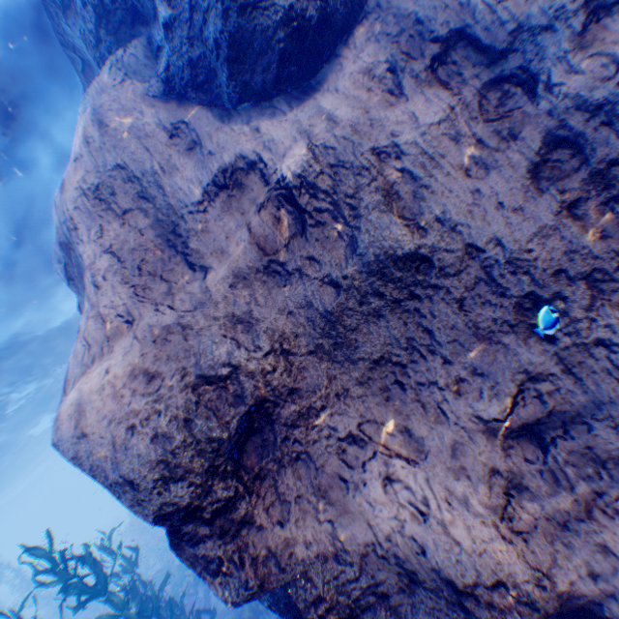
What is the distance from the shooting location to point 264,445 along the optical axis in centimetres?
333

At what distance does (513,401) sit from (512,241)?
5.23 feet

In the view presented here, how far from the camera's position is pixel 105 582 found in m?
6.50

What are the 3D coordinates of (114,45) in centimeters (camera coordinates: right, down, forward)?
(-317, -428, 503)

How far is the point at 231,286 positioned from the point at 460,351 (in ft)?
8.74

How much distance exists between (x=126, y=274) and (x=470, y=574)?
4608 mm

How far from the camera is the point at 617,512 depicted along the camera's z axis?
109 inches

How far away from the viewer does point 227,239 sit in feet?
12.7

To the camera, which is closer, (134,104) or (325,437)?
(325,437)

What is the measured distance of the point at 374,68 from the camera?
3.63m

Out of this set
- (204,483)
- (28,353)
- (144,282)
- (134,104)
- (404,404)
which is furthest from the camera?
(28,353)

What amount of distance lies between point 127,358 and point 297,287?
1947 mm

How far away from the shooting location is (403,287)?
11.0 ft

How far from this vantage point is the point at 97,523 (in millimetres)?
56031

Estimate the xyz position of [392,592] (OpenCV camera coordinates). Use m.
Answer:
(0.77, 2.65, 2.90)

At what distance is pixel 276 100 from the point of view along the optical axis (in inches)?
160

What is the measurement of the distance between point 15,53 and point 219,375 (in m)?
7.13

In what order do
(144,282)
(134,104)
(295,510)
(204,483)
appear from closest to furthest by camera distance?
(204,483), (295,510), (144,282), (134,104)

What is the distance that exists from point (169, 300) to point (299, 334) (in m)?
1.59

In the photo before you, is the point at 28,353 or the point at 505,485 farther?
the point at 28,353

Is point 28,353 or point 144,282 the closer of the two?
point 144,282

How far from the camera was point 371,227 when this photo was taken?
3334mm

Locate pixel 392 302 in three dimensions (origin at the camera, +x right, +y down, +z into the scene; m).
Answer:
(0.90, -0.08, 3.38)
